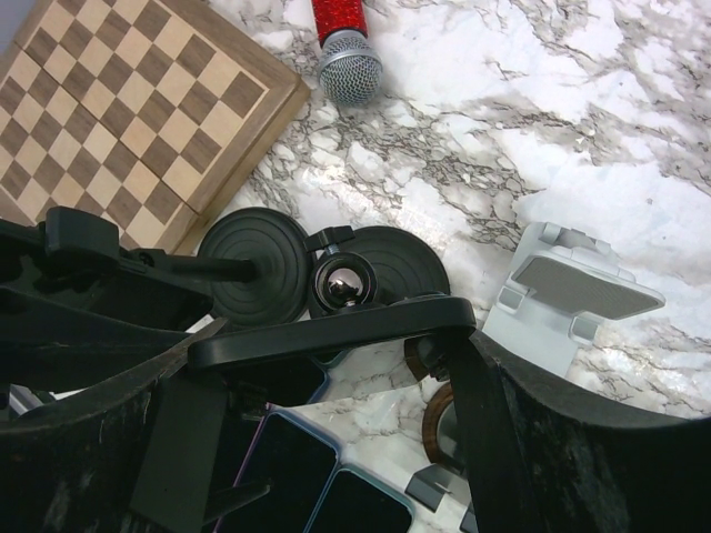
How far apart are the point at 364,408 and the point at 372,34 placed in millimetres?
313

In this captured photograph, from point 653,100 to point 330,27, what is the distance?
246mm

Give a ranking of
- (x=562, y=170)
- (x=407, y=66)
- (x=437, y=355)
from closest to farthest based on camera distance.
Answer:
(x=437, y=355) → (x=562, y=170) → (x=407, y=66)

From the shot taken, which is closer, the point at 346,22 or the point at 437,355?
the point at 437,355

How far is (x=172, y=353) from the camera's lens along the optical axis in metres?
0.110

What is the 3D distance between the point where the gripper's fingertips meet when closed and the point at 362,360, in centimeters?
1.9

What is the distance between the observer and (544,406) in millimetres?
72

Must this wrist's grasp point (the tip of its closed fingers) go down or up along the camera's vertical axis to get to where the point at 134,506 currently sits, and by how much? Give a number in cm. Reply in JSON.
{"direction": "down", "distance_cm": 2.6}

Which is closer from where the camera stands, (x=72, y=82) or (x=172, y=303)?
(x=172, y=303)

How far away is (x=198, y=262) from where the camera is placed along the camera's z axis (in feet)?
0.949

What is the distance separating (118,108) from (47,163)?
95 millimetres

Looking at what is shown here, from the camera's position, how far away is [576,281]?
0.223 m

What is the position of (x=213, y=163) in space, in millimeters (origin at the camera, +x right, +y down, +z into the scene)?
(-124, -90, 373)

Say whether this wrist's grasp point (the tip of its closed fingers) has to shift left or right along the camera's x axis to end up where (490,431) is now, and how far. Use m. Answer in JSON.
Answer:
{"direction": "right", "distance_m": 0.035}

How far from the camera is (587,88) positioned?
0.324 m

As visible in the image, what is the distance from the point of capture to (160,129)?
1.272ft

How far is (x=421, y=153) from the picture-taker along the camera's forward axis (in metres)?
0.354

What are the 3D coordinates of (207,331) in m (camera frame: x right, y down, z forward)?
(-0.045, 0.019, 0.129)

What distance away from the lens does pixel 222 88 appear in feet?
1.226

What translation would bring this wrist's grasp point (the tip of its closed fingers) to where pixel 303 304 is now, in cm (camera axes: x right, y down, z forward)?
(-4.0, 1.0, 21.8)

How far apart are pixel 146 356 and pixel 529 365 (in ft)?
0.412

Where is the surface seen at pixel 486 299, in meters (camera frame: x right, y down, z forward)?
(0.098, 0.023, 0.337)

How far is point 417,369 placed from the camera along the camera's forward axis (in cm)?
15.5

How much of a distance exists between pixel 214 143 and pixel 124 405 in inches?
13.07

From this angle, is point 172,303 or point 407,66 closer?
point 172,303

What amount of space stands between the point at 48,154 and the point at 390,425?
0.411 m

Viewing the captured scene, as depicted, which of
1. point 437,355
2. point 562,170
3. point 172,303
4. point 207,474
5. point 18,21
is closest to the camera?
point 207,474
